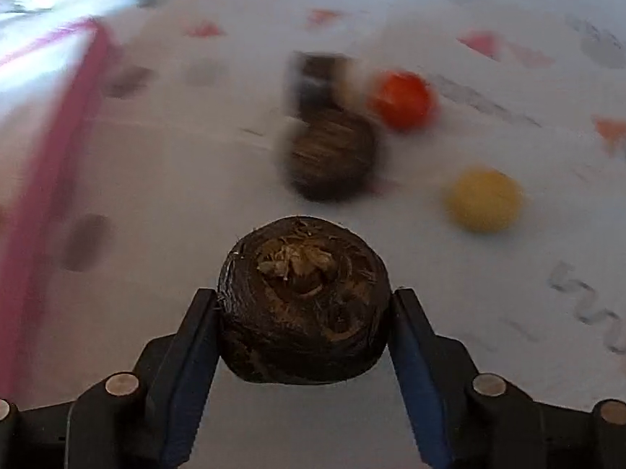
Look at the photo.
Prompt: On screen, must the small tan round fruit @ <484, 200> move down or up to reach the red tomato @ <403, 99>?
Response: up

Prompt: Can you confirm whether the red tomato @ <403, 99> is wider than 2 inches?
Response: nope

